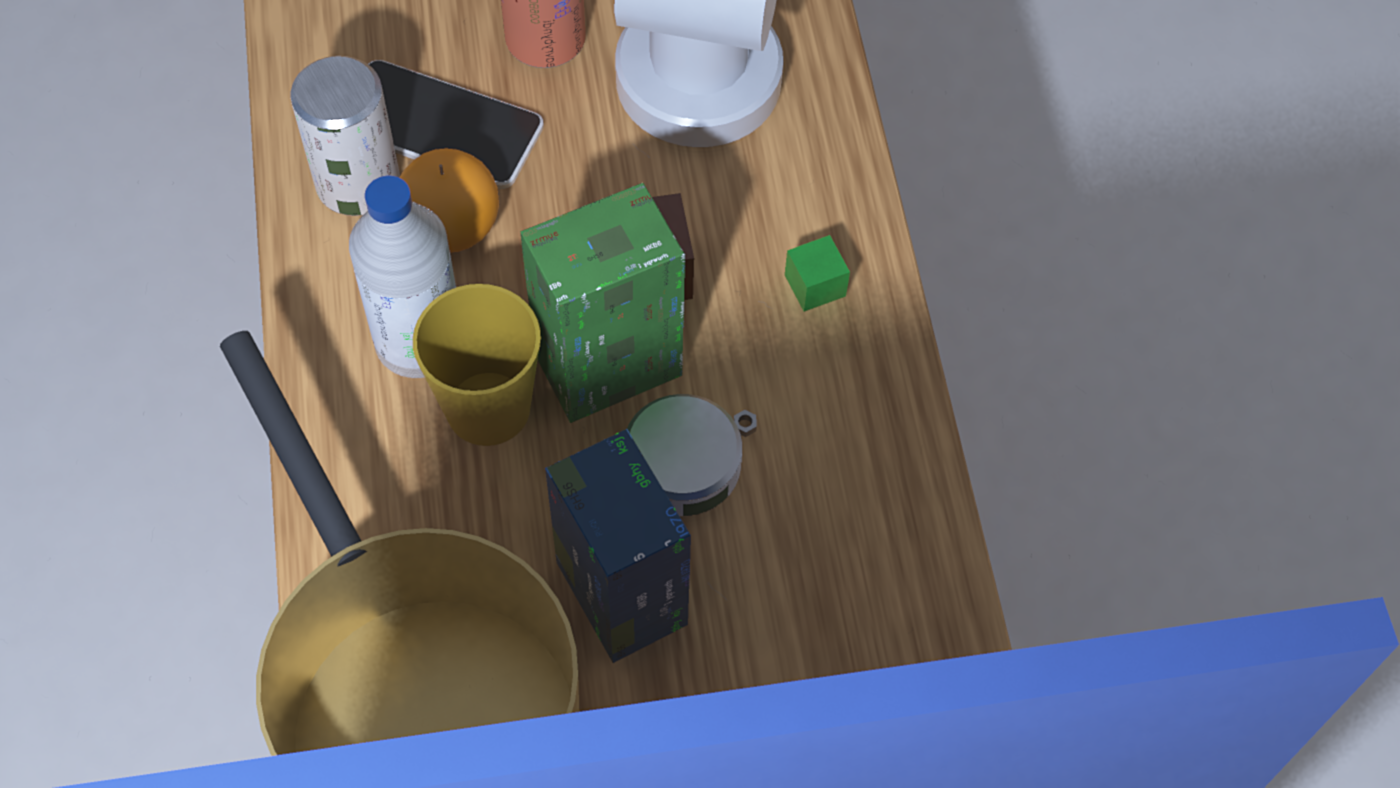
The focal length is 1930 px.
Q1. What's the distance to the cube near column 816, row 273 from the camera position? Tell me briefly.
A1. In camera coordinates, the cube near column 816, row 273 has a depth of 1.44 m.

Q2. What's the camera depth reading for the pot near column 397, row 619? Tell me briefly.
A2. The pot near column 397, row 619 is at a depth of 1.34 m.

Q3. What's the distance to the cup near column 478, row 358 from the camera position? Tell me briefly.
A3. From the viewpoint of this photo, the cup near column 478, row 358 is 1.41 m away.

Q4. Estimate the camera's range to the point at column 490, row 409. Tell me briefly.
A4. The point at column 490, row 409 appears at a camera distance of 1.34 m.

